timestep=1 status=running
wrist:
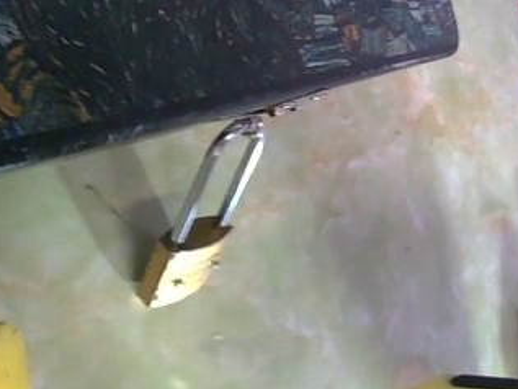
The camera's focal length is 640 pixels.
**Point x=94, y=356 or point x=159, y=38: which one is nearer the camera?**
Point x=159, y=38.

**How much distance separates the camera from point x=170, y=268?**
Approximately 21.4 centimetres.

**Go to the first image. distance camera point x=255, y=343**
Approximately 27.1 centimetres.

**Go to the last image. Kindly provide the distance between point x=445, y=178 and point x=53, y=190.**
Approximately 30.5 centimetres.

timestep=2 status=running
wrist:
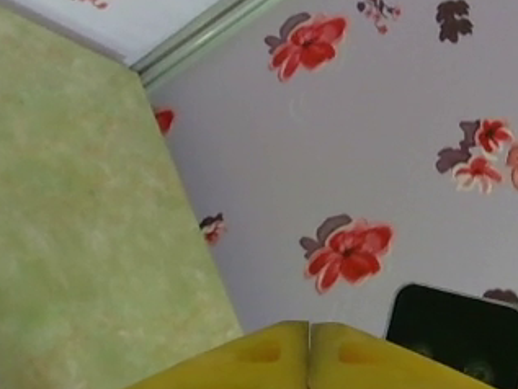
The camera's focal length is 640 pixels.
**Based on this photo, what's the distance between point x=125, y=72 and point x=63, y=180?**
Approximately 27.7 centimetres.

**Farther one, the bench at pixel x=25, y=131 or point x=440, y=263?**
Point x=440, y=263.

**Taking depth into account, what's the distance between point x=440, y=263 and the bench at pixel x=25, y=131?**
Approximately 46.6 centimetres.

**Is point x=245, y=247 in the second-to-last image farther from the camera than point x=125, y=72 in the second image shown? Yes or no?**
No.

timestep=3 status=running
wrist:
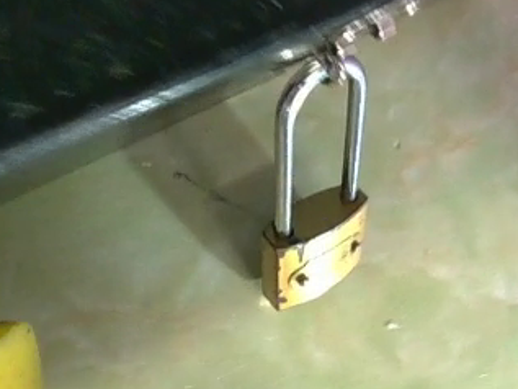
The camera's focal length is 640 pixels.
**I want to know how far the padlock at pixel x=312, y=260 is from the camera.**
Approximately 16.5 centimetres.

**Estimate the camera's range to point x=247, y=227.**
Approximately 18.1 centimetres.

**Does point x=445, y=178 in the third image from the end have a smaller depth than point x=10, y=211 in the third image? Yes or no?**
No.

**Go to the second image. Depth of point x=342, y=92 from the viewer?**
Approximately 81.2 centimetres.

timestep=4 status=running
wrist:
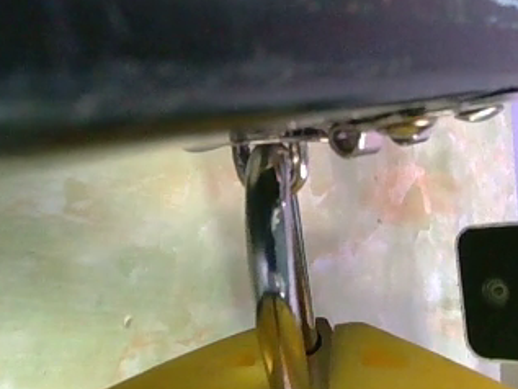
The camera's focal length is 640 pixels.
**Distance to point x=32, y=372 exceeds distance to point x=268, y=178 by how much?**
Approximately 6.0 centimetres.

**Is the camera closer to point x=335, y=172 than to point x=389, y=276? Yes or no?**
Yes.

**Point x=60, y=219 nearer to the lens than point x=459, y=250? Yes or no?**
Yes.

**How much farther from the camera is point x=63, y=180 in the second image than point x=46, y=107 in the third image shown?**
53.2 centimetres.

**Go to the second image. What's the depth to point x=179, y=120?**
Approximately 91.2 centimetres.

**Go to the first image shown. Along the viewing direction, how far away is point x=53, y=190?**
Approximately 20.7 centimetres.

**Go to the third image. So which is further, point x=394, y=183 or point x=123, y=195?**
Point x=394, y=183.

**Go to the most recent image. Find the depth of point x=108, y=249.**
Approximately 15.2 centimetres.

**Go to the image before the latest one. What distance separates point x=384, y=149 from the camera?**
Approximately 20.3 centimetres.

